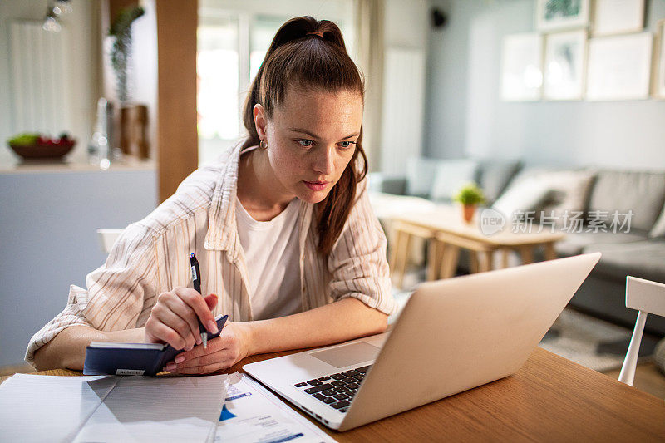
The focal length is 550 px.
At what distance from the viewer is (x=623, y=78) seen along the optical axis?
166 inches

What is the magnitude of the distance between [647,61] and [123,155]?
3700mm

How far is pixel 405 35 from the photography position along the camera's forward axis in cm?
640

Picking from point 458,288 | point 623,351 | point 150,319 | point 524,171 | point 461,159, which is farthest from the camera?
point 461,159

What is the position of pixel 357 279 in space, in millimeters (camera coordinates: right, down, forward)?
(52, 124, 1181)

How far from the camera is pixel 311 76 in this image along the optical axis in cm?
100

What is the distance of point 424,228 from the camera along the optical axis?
3838mm

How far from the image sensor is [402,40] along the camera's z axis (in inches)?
252

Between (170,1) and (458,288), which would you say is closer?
(458,288)

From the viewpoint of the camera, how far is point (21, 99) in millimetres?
4859

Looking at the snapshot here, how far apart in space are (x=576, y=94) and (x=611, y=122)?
0.42 metres

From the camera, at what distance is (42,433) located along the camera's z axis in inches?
25.8

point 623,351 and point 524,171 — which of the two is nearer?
point 623,351

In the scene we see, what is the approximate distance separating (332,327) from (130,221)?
1633mm

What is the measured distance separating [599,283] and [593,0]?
2.46 meters

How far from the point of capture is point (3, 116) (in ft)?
15.9

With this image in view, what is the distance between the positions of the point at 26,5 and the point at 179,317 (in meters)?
5.12

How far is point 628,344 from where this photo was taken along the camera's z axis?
296cm

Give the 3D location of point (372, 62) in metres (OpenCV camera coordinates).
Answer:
(0.44, -1.74, 6.04)

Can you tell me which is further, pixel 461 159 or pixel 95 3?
pixel 461 159

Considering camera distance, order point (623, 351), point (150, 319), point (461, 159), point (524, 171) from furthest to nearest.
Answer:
1. point (461, 159)
2. point (524, 171)
3. point (623, 351)
4. point (150, 319)

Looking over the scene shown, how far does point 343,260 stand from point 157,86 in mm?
1318

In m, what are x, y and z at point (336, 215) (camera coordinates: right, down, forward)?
(0.01, -0.01, 1.22)
